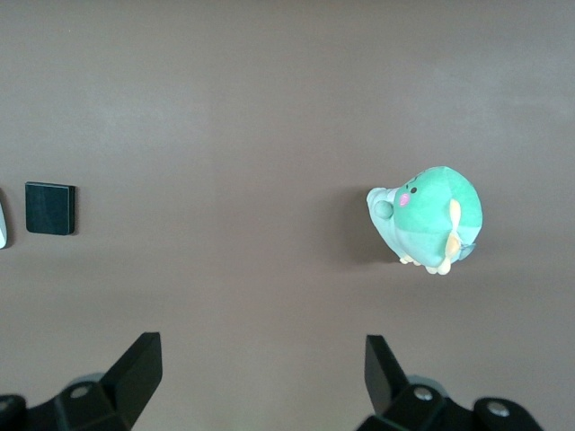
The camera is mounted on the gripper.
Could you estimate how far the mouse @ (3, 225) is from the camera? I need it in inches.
22.8 inches.

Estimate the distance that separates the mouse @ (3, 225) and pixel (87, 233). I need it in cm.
13.8 centimetres.

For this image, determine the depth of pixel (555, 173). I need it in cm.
57.0 centimetres.

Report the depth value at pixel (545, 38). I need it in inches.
21.2 inches.

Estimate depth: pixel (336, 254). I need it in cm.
59.3 centimetres.

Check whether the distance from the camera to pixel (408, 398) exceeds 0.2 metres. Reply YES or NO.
NO.

